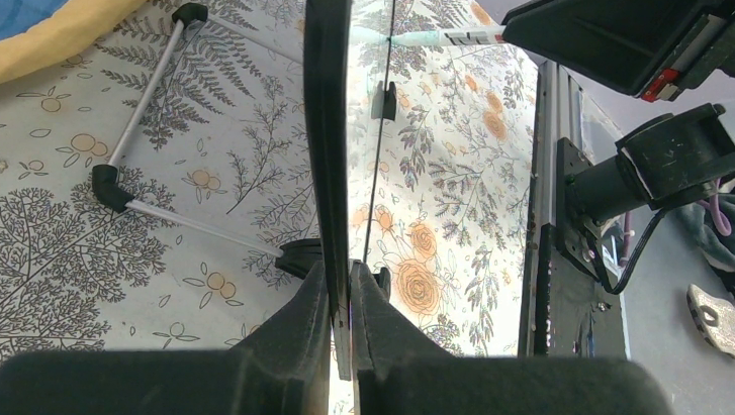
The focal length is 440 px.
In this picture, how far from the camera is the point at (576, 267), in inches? Roughly 18.0 in from the viewpoint.
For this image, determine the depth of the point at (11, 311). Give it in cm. The depth is 16.5 cm.
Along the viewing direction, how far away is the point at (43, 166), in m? Around 0.195 m.
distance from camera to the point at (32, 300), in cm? It's roughly 17.1 cm from the lens.
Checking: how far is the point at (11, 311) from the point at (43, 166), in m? Somewhere around 0.069 m.
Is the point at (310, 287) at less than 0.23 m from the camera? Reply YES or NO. YES
